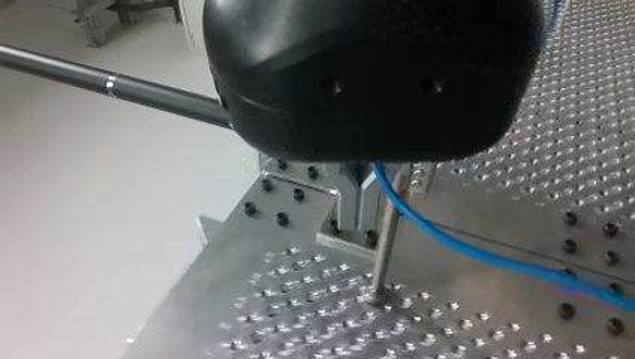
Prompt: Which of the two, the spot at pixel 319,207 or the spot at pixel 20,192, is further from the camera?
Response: Of the spot at pixel 319,207 and the spot at pixel 20,192, the one with the larger depth is the spot at pixel 20,192.

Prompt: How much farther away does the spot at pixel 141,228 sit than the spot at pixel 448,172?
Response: The spot at pixel 141,228 is more remote from the camera than the spot at pixel 448,172 by 865 millimeters.

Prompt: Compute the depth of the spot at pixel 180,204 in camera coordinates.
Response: Measured from the camera, the spot at pixel 180,204 is 1332 millimeters away.

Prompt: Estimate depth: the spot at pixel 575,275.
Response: The spot at pixel 575,275 sits 330 millimeters from the camera.

